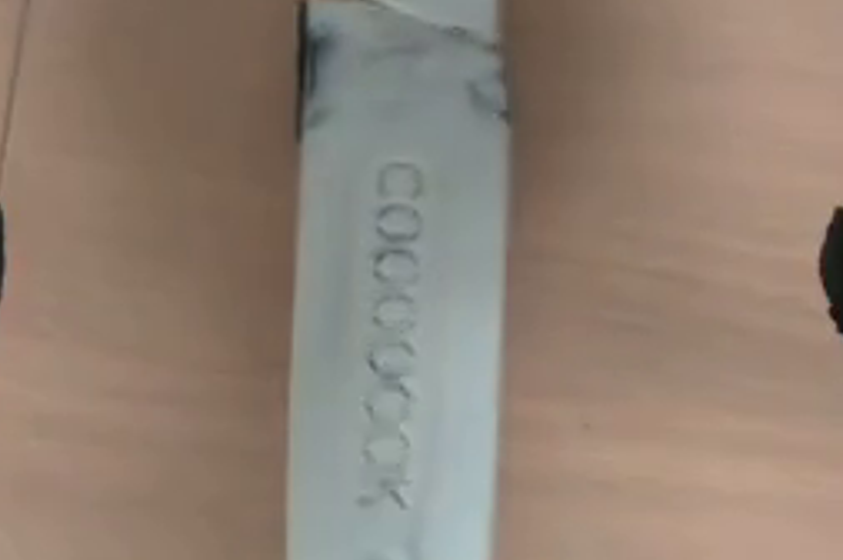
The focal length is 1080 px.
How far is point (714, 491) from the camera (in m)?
0.22
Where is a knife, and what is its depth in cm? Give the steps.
Location: (398, 361)
Edge pixels: (296, 233), (503, 239)
Size in pixels = √((503 − 296)² + (239 − 233)²) = 207 px
True size ≈ 3.8 cm
Depth = focal length × true size ÷ size in pixels = 1080 × 3.8 ÷ 207 = 19.8 cm
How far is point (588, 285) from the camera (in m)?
0.22
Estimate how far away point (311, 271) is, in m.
0.20
